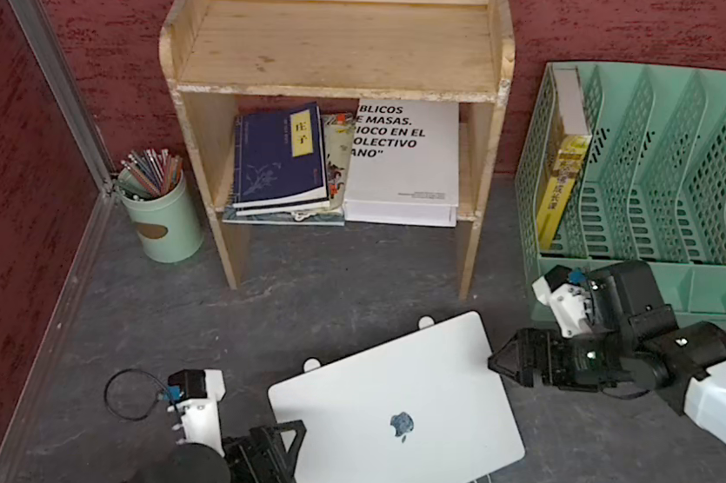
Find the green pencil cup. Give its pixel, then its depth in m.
(176, 236), 1.067 m
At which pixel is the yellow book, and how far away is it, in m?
(550, 224), 1.065 m
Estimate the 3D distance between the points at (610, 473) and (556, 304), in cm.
29.3
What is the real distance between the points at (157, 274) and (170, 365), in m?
0.180
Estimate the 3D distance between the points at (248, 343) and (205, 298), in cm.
11.9
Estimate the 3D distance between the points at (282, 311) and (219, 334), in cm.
10.6
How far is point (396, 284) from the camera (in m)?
1.075
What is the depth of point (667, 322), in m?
0.642
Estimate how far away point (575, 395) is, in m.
0.953
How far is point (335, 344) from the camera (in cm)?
100.4
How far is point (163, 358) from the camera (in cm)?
98.5
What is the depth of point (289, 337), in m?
1.008
